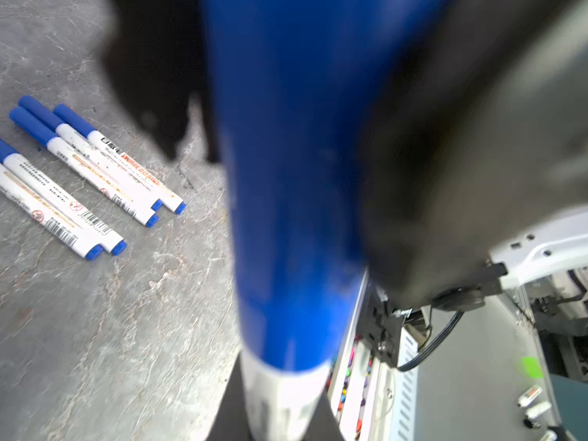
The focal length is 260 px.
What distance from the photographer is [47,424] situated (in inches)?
5.84

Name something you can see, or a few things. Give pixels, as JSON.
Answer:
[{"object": "pen cap", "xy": [293, 187]}]

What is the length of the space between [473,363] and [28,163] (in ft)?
2.152

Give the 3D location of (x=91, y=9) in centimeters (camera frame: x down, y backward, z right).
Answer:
(-23.6, -28.5, -24.2)

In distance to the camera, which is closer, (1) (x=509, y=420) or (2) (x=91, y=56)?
(2) (x=91, y=56)

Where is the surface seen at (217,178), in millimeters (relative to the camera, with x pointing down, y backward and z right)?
(-46, -304, -92)

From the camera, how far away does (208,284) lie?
24.8 centimetres

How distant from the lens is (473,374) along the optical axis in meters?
0.479

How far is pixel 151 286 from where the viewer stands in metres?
0.215

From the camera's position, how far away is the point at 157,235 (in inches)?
9.24

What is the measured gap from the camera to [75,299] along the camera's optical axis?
0.178 m

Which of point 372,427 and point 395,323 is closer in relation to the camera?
point 372,427

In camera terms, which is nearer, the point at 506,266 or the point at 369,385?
the point at 506,266

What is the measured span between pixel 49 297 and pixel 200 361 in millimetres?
121

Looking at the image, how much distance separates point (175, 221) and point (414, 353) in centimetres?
37.8

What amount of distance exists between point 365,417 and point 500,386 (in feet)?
1.188

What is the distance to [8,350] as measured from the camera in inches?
5.84

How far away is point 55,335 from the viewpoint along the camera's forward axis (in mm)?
165
